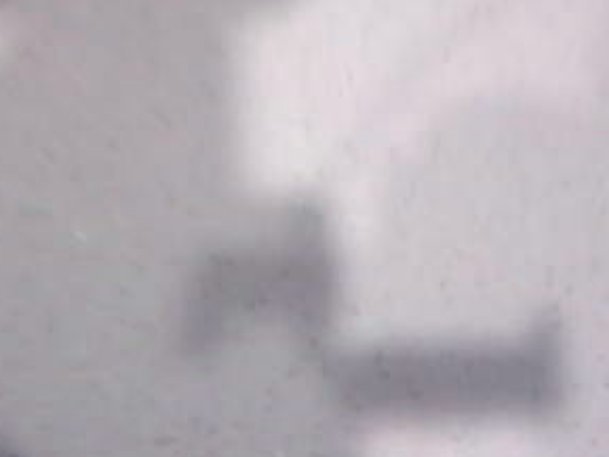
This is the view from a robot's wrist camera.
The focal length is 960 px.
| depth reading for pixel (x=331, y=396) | 20.9 centimeters |
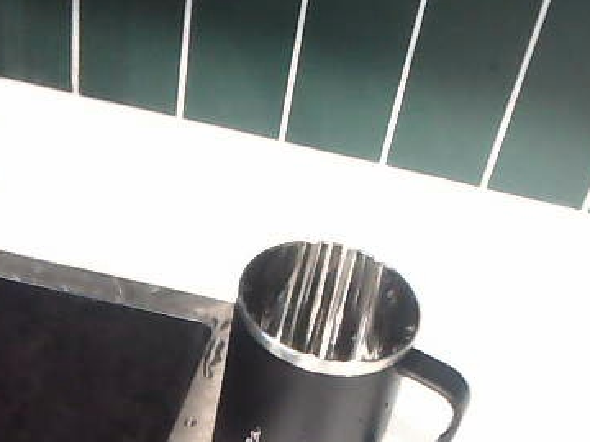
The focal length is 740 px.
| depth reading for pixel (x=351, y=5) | 49.1 centimeters |
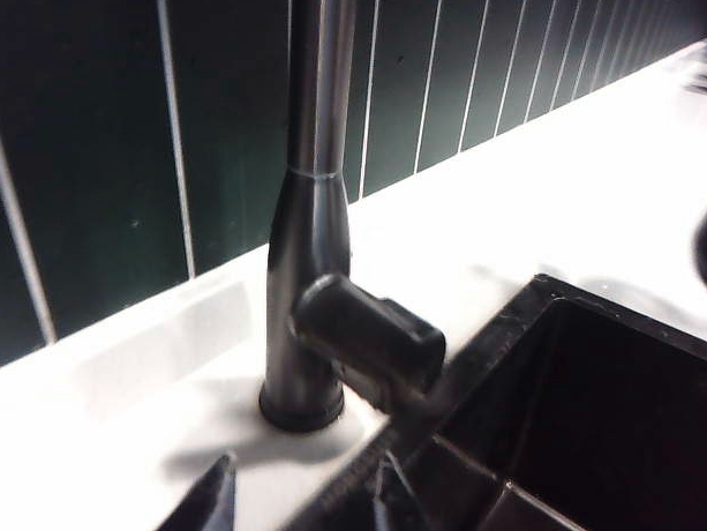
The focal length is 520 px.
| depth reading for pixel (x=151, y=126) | 24.4 centimeters |
